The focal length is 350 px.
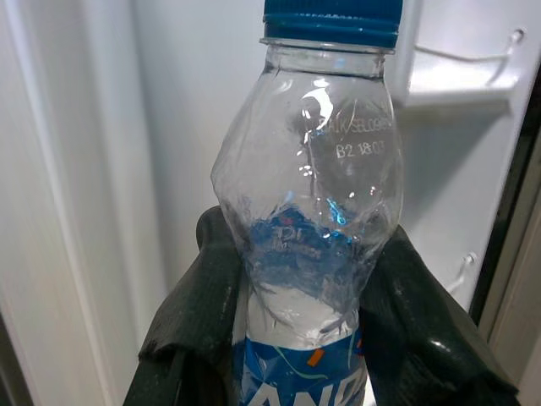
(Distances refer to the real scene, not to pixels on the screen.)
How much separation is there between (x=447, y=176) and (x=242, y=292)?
0.298 metres

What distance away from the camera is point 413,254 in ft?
0.238

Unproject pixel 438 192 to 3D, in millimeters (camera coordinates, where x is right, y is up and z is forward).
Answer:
(154, 11, 324)

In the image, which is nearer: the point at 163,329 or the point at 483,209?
the point at 163,329

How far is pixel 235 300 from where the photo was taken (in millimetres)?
67

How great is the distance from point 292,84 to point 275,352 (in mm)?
57

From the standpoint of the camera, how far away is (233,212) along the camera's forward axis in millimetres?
78

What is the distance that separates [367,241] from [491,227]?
320 mm

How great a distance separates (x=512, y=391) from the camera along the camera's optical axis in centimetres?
6.0

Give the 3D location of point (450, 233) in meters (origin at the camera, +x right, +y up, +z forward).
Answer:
(0.173, -0.029, 0.337)

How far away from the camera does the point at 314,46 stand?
6.6 cm

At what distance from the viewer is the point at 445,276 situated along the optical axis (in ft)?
1.153

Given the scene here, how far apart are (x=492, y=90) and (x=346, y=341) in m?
0.279

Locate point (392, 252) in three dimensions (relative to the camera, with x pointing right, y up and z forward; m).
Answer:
(0.025, -0.010, 0.073)

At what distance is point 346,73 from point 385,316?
0.048 m

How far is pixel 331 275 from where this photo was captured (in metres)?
0.072

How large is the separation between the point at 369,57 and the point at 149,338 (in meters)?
0.067

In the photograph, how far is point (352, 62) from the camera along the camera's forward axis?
0.066 meters

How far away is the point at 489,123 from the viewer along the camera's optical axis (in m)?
0.288

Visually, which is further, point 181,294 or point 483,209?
point 483,209

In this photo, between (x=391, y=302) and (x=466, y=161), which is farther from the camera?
(x=466, y=161)
